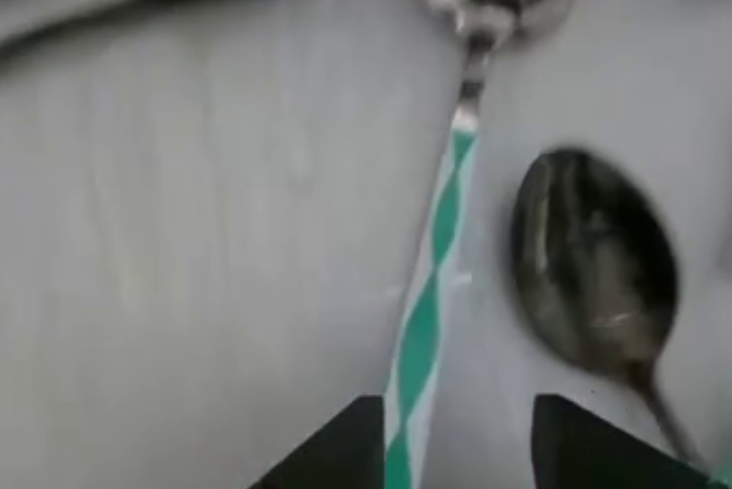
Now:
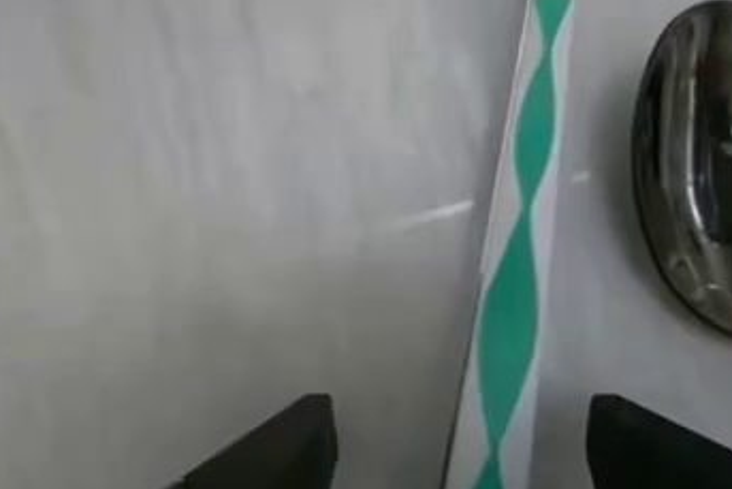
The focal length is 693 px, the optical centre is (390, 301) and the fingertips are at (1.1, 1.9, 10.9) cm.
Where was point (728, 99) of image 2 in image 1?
[568, 211]
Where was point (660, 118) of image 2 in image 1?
[524, 222]
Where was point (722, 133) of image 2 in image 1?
[564, 230]
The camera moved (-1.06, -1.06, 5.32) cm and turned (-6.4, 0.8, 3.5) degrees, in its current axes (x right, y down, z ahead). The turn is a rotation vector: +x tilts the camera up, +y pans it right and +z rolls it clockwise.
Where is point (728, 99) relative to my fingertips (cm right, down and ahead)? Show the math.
Match in image 1: (568, 211)
Lens distortion: small
Without the rotation = (568, 211) rotated by (6.4, -0.8, -3.5) degrees = (553, 121)
Disparity in x = 553 - 728 = -175 px
Pixels from centre = 553 - 390 = 163 px
Depth = (focal length · move right - pixels from centre · move ahead) / disparity = (693 · (-1.06) - 163 · 5.32) / (-175) = (-734.58 - 867.16) / (-175) = -1601.74 / (-175) = 9.2 cm
Right of the camera = (x - centre x) · depth / focal length = (728 - 390) · 9.2 / 693 = 4.5 cm
Down from the camera = (y - centre y) · depth / focal length = (99 - 301) · 9.2 / 693 = -2.7 cm
From the fingertips = (right, down, depth) - fingertips = (4.5, -2.7, 9.2) - (1.1, 1.9, 10.9) = (3.4, -4.6, -1.7) cm
Would the fingertips close on that exact spot? no
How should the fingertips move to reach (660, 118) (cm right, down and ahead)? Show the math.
Match in image 1: (524, 222)
Lens distortion: small
Without the rotation = (524, 222) rotated by (6.4, -0.8, -3.5) degrees = (509, 135)
Disparity in x = 509 - 660 = -151 px
Pixels from centre = 509 - 390 = 119 px
Depth = (focal length · move right - pixels from centre · move ahead) / disparity = (693 · (-1.06) - 119 · 5.32) / (-151) = (-734.58 - 633.08) / (-151) = -1367.66 / (-151) = 9.1 cm
Right of the camera = (x - centre x) · depth / focal length = (660 - 390) · 9.1 / 693 = 3.5 cm
Down from the camera = (y - centre y) · depth / focal length = (118 - 301) · 9.1 / 693 = -2.4 cm
From the fingertips = (right, down, depth) - fingertips = (3.5, -2.4, 9.1) - (1.1, 1.9, 10.9) = (2.4, -4.3, -1.8) cm
Would the fingertips close on that exact spot? no
